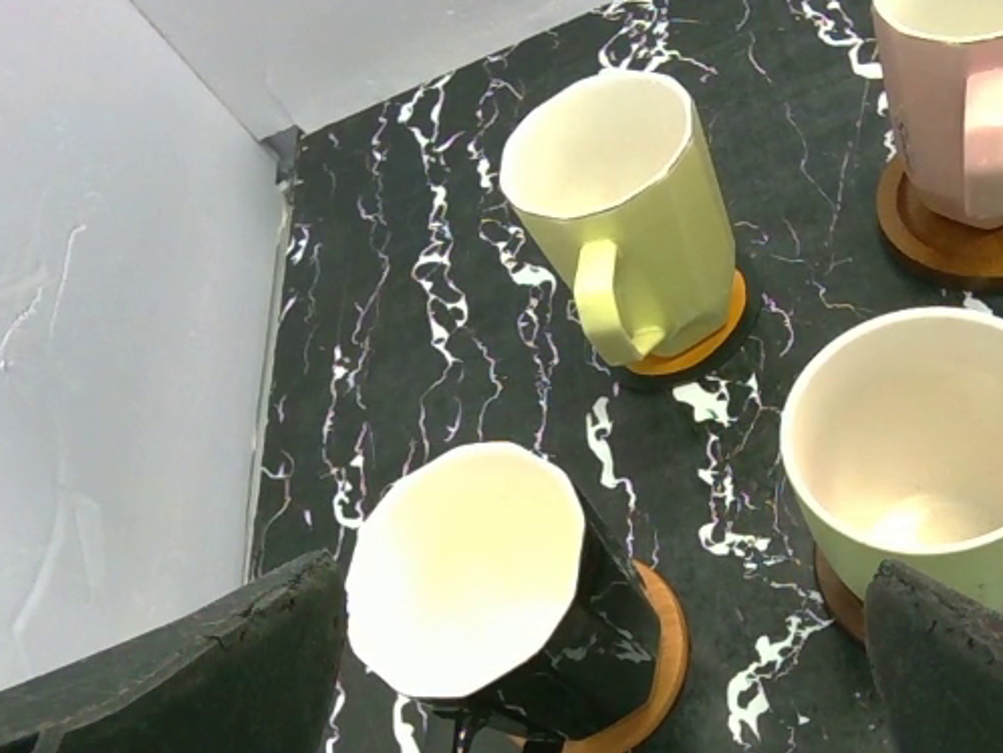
In this photo, the way the pink cup seen at [991, 41] must go, left or right, to reach the yellow-green cup seen at [611, 188] is left.
The way the pink cup seen at [991, 41] must go, vertically in the frame, to land at the yellow-green cup seen at [611, 188] is down.
